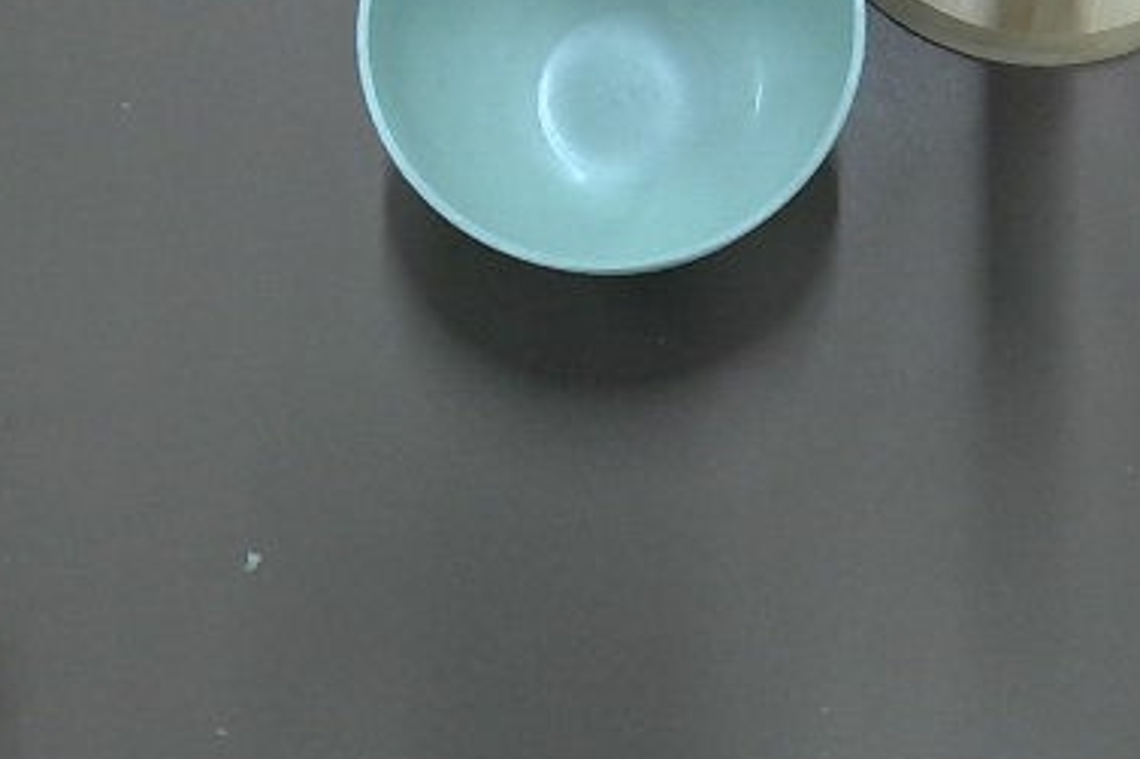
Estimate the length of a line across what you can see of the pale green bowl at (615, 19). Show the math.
Physical span ~ 13.3 cm
Edges: (358, 31), (863, 31)
Span in the image = 863 - 358 = 505 px
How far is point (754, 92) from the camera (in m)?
0.405
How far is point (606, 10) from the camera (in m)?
0.416
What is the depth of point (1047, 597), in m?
0.395
